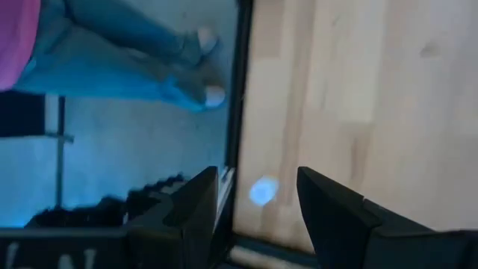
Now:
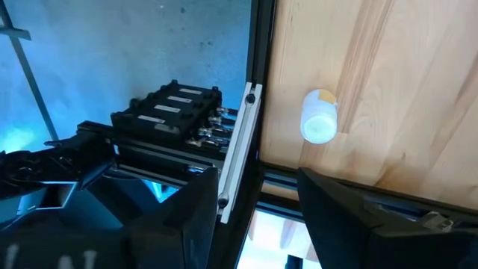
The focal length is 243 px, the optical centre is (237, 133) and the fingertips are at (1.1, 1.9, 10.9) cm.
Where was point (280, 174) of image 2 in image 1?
[248, 240]
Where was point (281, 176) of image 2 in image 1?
[249, 242]
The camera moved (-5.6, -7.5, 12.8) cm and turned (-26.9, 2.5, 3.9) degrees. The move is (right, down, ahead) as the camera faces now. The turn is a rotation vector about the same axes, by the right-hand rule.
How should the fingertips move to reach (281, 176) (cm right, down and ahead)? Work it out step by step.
Same point in image 1: (249, 242)
Lens distortion: small
Corrected for the turn = (249, 242) rotated by (26.9, -2.5, -3.9) degrees = (241, 121)
Disparity in y = 121 - 176 = -55 px
Pixels from centre = 121 - 133 = -12 px
Depth = (focal length * move down - pixels from centre * move ahead) / disparity = (243 * (-7.5) - (-12) * 12.8) / (-55) = (-1822.5 - (-153.6)) / (-55) = -1668.9 / (-55) = 30.3 cm
Right of the camera = (x - centre x) * depth / focal length = (281 - 237) * 30.3 / 243 = 5.5 cm
Down from the camera = (y - centre y) * depth / focal length = (176 - 133) * 30.3 / 243 = 5.4 cm
Offset = (right, down, depth) - fingertips = (5.5, 5.4, 30.3) - (1.1, 1.9, 10.9) = (4.4, 3.5, 19.4) cm
Between the fingers? no
